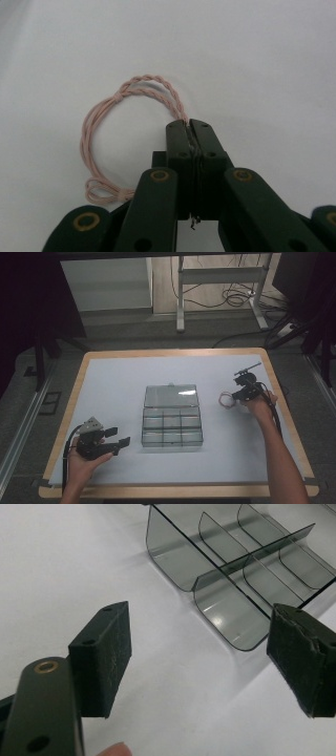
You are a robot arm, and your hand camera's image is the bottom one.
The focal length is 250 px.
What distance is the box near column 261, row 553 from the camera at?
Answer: Approximately 8.6 inches.
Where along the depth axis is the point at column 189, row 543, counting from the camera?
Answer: 6.3 inches, roughly.
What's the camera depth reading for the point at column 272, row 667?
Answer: That's 6.9 inches.
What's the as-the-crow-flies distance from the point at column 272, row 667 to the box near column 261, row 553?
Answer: Around 4.2 inches, point to point.
